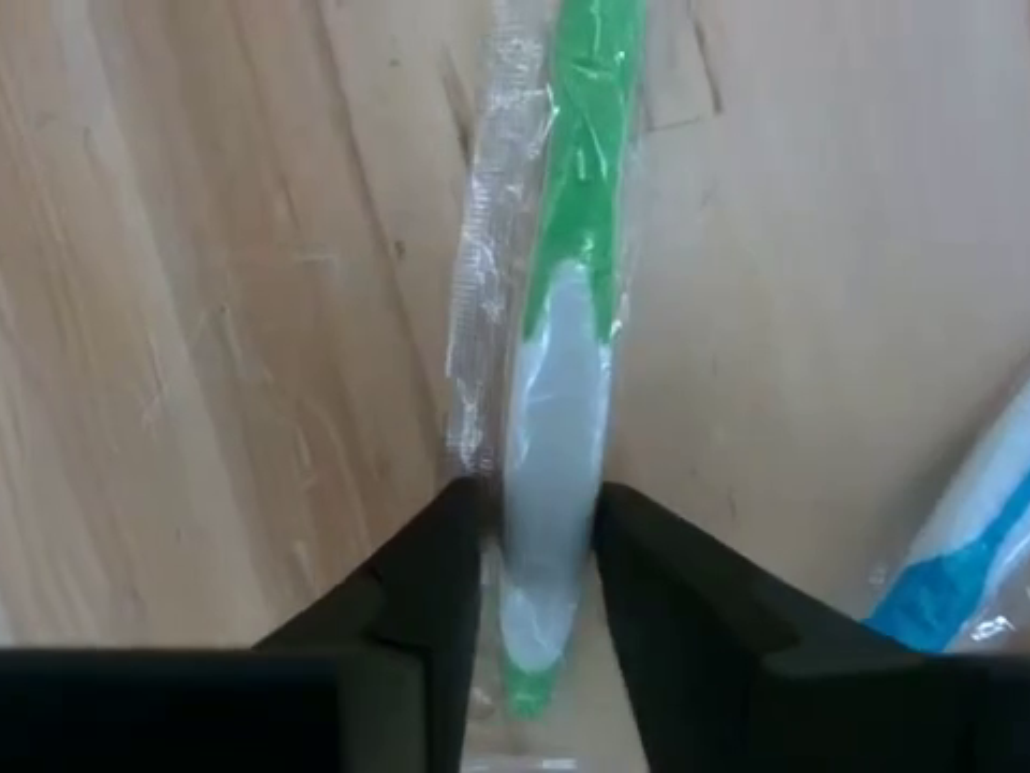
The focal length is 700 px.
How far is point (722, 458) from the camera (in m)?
0.091
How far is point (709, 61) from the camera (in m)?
0.083
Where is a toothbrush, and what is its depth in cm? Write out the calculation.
Location: (563, 357)
Edges: (516, 351), (612, 361)
Size in pixels = √((612 - 516)² + (361 - 351)²) = 97 px
True size ≈ 1.2 cm
Depth = focal length · true size / size in pixels = 700 · 1.2 / 97 = 8.7 cm
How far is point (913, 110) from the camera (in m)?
0.084
